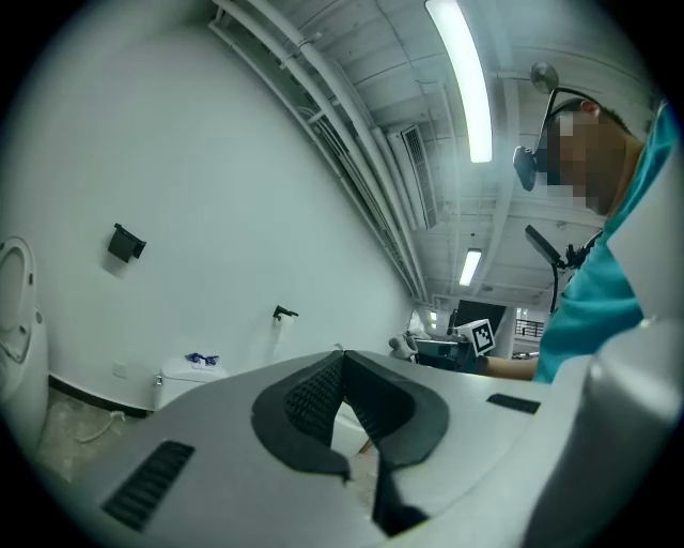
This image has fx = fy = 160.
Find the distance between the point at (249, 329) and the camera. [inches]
41.0 in

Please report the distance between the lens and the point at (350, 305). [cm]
201.6 cm

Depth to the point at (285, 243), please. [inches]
48.4 in

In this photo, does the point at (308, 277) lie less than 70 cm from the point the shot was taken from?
no

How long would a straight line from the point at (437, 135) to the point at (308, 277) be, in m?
1.802 m

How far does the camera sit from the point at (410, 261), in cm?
274.1 cm

